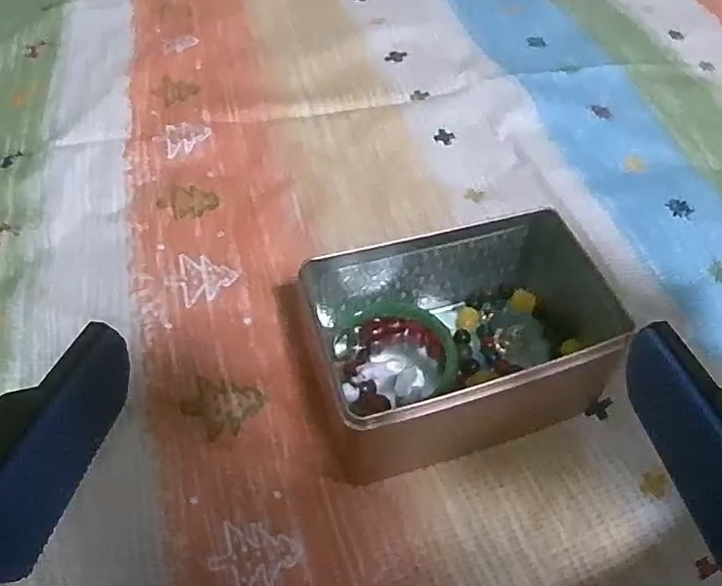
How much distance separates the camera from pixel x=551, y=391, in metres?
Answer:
0.278 m
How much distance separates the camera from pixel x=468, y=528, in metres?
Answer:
0.276 m
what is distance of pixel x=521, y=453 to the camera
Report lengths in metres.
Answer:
0.303 m
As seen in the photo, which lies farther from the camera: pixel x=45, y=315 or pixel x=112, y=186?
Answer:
Pixel x=112, y=186
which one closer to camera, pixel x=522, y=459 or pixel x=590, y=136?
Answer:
Pixel x=522, y=459
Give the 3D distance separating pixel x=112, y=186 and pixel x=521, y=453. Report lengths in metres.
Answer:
0.310 m
